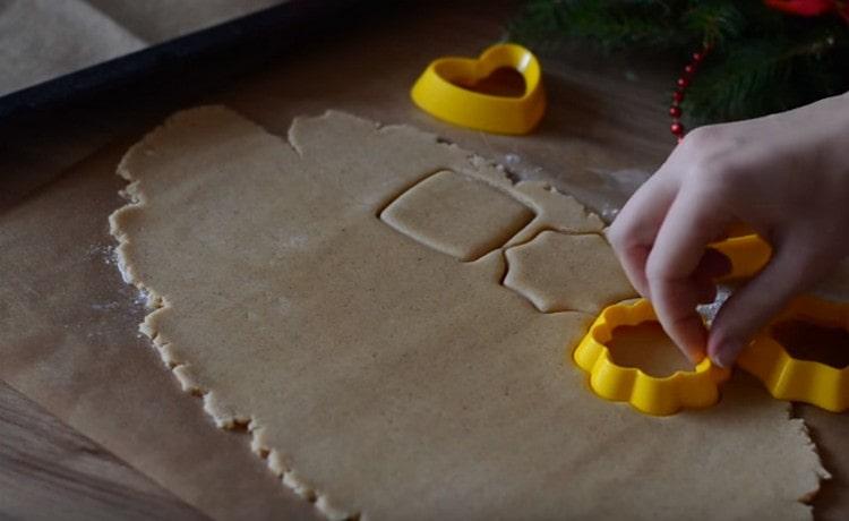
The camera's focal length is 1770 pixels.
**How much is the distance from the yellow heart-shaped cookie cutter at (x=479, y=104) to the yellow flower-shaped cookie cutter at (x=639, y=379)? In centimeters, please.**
Approx. 20.3 centimeters

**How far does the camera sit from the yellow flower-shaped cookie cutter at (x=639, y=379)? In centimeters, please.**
Approx. 67.6 centimeters

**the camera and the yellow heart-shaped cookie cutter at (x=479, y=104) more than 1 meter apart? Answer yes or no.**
No

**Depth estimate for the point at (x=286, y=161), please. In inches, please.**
Approx. 31.5 inches

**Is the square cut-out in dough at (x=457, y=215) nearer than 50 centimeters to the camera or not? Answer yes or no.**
No

